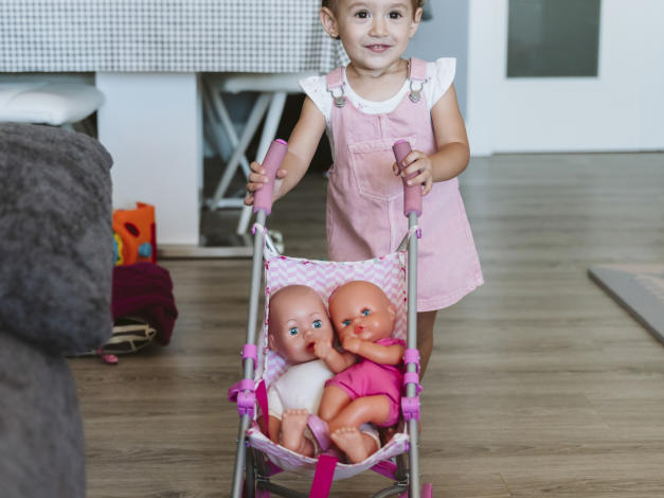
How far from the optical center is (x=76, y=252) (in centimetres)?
101

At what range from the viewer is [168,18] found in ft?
8.94

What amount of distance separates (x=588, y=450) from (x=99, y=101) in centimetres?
169

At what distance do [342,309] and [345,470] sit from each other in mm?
247

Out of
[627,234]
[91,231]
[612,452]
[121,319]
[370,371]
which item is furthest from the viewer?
[627,234]

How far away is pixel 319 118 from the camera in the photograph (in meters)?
1.67

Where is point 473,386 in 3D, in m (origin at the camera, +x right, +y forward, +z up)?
(0.29, 2.13, -0.28)

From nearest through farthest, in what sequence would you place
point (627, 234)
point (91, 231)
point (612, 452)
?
point (91, 231), point (612, 452), point (627, 234)

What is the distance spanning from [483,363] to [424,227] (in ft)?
1.94

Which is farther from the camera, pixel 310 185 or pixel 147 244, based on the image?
pixel 310 185

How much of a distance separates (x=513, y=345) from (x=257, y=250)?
111 cm

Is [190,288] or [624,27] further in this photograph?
[624,27]

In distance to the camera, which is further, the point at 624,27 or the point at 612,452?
the point at 624,27

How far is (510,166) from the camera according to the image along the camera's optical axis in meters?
4.65

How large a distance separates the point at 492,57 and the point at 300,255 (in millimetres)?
2192

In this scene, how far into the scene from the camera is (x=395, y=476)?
1.49 meters

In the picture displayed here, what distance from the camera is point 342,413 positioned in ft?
4.42

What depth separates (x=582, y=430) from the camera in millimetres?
1913

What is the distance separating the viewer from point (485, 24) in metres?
4.79

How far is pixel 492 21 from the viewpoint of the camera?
4803 millimetres

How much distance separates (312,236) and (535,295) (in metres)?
0.84

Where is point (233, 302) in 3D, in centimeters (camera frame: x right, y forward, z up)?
(-25, 266, -14)

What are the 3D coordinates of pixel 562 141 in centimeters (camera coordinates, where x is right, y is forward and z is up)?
(111, 504, 51)
